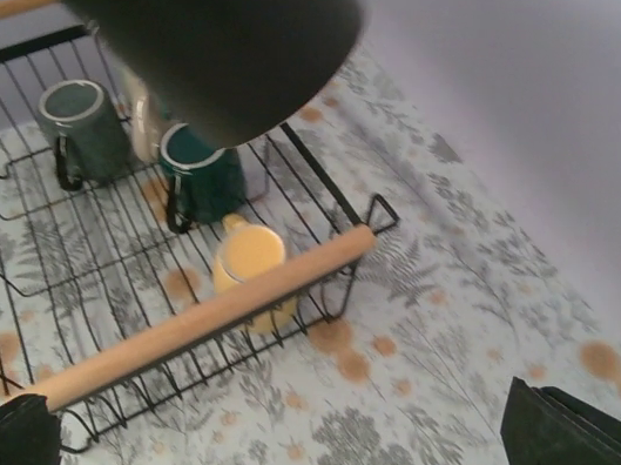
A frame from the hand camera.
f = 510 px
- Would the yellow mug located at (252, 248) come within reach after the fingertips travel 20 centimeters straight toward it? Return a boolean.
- false
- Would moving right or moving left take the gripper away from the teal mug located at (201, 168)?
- right
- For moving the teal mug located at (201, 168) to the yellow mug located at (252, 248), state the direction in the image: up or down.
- down
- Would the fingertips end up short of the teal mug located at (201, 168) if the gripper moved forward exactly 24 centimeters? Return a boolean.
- true
